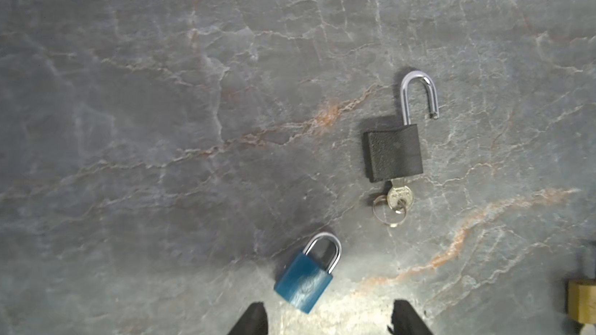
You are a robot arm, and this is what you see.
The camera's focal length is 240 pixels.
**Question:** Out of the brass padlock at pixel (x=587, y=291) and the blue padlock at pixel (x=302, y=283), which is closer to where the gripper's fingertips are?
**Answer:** blue padlock

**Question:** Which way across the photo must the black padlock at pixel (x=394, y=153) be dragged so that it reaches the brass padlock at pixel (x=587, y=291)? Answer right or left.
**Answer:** right

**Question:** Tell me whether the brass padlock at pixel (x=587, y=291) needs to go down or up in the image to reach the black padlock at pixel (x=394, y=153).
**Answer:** up

